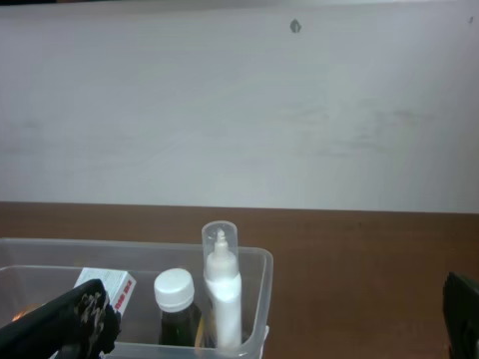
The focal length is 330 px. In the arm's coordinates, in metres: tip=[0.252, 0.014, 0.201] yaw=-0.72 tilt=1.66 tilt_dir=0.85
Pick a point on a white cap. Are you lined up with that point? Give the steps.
White cap: at (173, 282)
Going straight down, the gripper lands: below the image
Offset right in the image ~ -0.075 m
Offset up in the image ~ 0.137 m
Image right, in the arm's axes = (cos(yaw), sin(yaw)) = (cos(-0.72), sin(-0.72)) = (0.752, -0.659)
Image up, in the arm's axes = (-sin(yaw), cos(yaw)) = (0.659, 0.752)
Move = offset right * image right + offset up * image up = -0.075 * (0.752, -0.659) + 0.137 * (0.659, 0.752) = (0.034, 0.152) m
Goal = tip + move = (0.252, 0.014) + (0.034, 0.152) = (0.286, 0.166) m
Length of the move = sqrt(0.034**2 + 0.152**2) = 0.156 m
Lined up (within 0.02 m)? 0.156 >= 0.02, so no
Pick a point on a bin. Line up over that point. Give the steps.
Bin: at (13, 273)
Going straight down, the gripper lands: below the image
Offset right in the image ~ -0.290 m
Offset up in the image ~ 0.227 m
Image right, in the arm's axes = (cos(yaw), sin(yaw)) = (cos(-0.72), sin(-0.72)) = (0.752, -0.659)
Image up, in the arm's axes = (-sin(yaw), cos(yaw)) = (0.659, 0.752)
Move = offset right * image right + offset up * image up = -0.290 * (0.752, -0.659) + 0.227 * (0.659, 0.752) = (-0.068, 0.362) m
Goal = tip + move = (0.252, 0.014) + (-0.068, 0.362) = (0.184, 0.376) m
Length of the move = sqrt((-0.068)**2 + 0.362**2) = 0.368 m
Lined up already (within 0.02 m)? 0.368 >= 0.02, so no
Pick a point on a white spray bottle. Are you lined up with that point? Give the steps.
White spray bottle: at (222, 274)
Going straight down, the gripper lands: below the image
Offset right in the image ~ -0.037 m
Offset up in the image ~ 0.153 m
Image right, in the arm's axes = (cos(yaw), sin(yaw)) = (cos(-0.72), sin(-0.72)) = (0.752, -0.659)
Image up, in the arm's axes = (-sin(yaw), cos(yaw)) = (0.659, 0.752)
Move = offset right * image right + offset up * image up = -0.037 * (0.752, -0.659) + 0.153 * (0.659, 0.752) = (0.073, 0.139) m
Goal = tip + move = (0.252, 0.014) + (0.073, 0.139) = (0.325, 0.153) m
Length of the move = sqrt(0.073**2 + 0.139**2) = 0.157 m
Lined up (within 0.02 m)? 0.157 >= 0.02, so no
